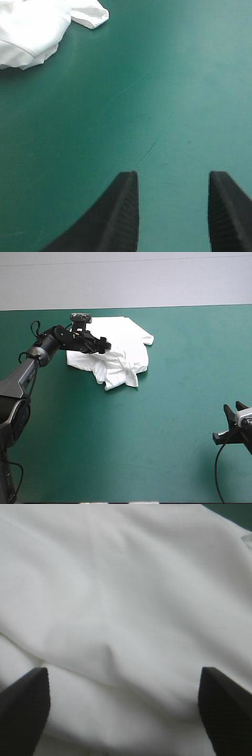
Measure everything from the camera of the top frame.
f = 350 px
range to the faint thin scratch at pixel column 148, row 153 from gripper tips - 8.6 in
